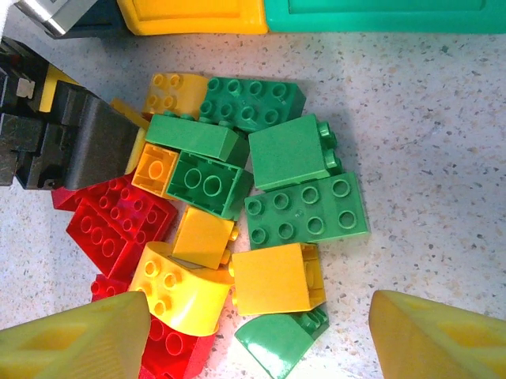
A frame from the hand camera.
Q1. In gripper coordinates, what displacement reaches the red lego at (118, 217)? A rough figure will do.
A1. left by 10 cm, down by 4 cm and forward by 12 cm

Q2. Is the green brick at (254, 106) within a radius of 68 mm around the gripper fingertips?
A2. no

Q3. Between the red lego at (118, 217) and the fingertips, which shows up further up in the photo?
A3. the red lego at (118, 217)

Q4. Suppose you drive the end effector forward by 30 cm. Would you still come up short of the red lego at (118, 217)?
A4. no

